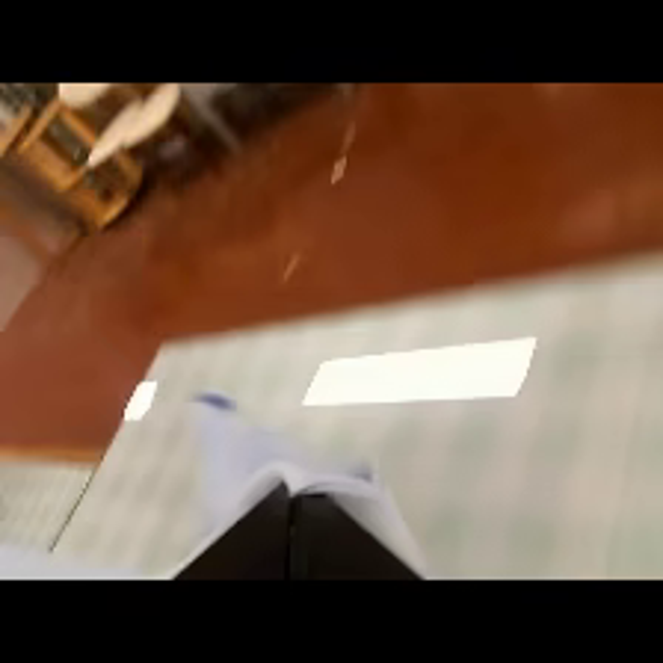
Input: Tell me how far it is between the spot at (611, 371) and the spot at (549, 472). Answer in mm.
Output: 90 mm
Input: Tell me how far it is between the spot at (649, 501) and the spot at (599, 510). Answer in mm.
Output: 32 mm
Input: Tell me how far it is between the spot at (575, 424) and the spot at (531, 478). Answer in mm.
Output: 52 mm
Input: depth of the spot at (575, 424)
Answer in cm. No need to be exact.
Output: 51 cm
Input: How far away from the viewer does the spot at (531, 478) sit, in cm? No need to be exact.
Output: 52 cm
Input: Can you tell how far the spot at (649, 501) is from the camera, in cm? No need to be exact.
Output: 46 cm
